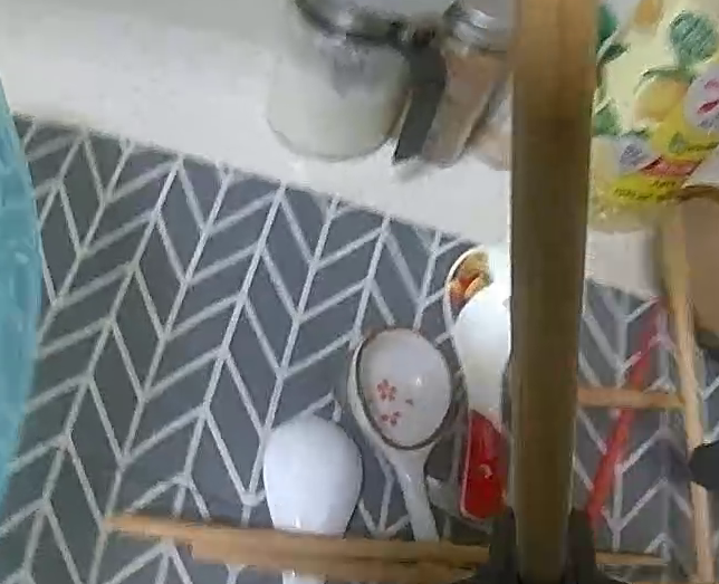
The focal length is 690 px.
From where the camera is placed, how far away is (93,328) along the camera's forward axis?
295 millimetres

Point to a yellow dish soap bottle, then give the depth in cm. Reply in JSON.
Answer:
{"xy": [710, 69], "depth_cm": 28.7}

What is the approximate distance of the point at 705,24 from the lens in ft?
0.90

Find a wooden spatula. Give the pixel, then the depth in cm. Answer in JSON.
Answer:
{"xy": [556, 47], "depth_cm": 6.1}

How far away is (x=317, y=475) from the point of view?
269mm

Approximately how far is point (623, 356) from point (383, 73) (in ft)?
0.64

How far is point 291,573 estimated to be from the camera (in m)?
0.25

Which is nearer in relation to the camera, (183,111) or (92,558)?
(92,558)

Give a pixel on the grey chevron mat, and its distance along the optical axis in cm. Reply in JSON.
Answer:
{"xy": [184, 290], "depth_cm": 31.5}

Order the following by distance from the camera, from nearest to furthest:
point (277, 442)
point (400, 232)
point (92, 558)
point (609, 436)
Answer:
point (92, 558), point (277, 442), point (609, 436), point (400, 232)

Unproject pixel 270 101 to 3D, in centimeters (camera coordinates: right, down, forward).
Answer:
(-5.4, -10.7, 37.8)

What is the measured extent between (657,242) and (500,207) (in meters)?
0.11

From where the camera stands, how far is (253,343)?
1.011 feet

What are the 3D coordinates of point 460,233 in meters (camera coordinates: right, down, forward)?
(0.055, -0.032, 0.376)

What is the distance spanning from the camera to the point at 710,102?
0.30m

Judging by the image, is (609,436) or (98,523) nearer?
(98,523)

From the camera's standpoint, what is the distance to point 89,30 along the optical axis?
0.39 metres

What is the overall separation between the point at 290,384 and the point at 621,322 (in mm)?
187

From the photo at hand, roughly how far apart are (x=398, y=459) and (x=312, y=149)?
17.7 centimetres

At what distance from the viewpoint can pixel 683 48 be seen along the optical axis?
0.29 meters
